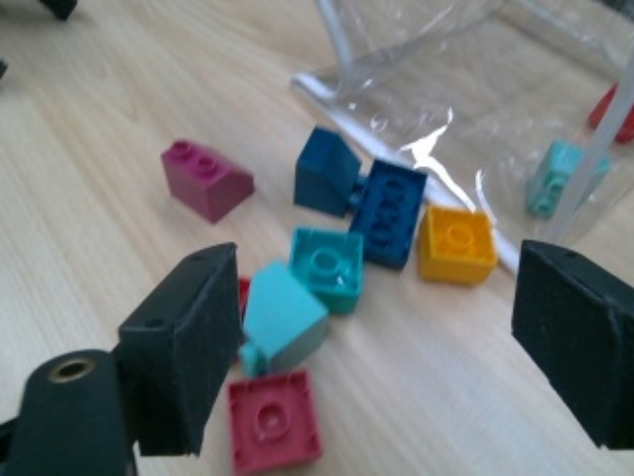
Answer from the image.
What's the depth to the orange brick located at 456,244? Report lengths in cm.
20.1cm
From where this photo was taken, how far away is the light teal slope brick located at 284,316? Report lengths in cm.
16.3cm
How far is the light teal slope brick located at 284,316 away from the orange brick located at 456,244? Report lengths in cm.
9.1cm
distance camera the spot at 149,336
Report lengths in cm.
6.6cm
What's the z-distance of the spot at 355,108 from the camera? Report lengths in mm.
287mm
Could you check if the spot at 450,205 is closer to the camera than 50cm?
Yes
